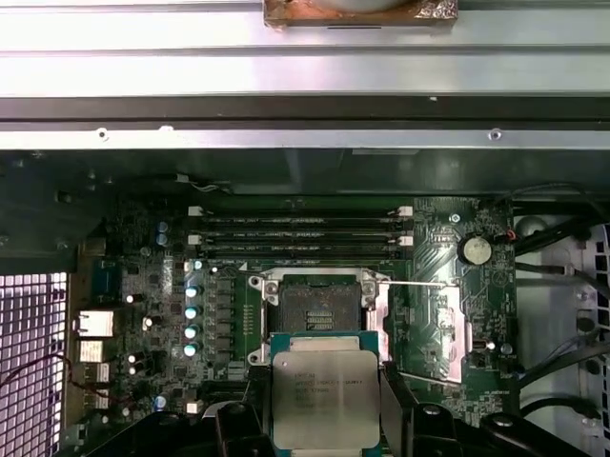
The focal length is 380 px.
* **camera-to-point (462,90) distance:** 304 millimetres.
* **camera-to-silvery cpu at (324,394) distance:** 151 millimetres.
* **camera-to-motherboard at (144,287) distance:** 277 millimetres.
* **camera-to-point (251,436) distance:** 95 millimetres.
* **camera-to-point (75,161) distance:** 187 millimetres.
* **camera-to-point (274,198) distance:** 280 millimetres.
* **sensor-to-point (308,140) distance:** 131 millimetres.
